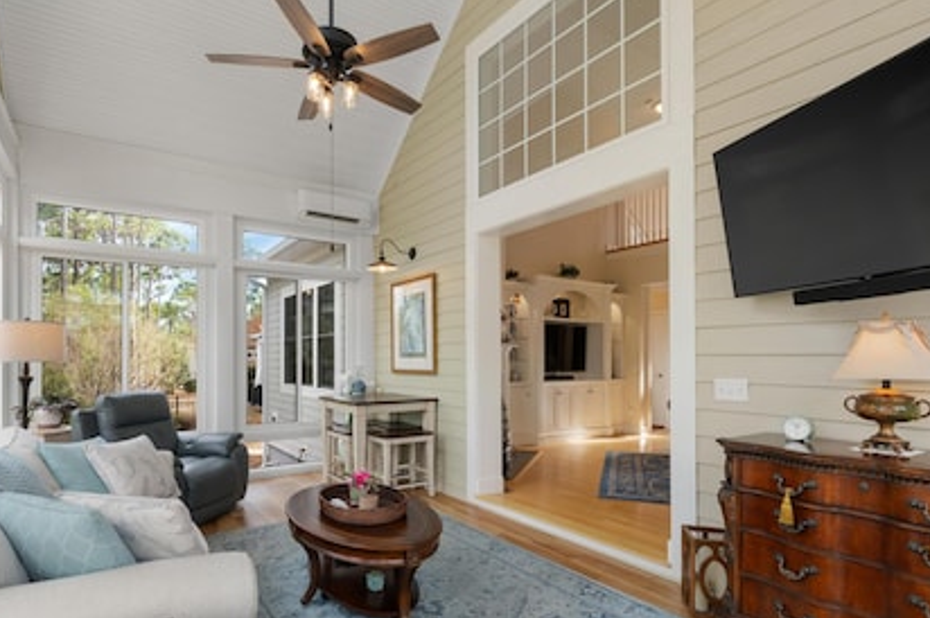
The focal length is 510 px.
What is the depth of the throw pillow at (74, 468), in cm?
235.2
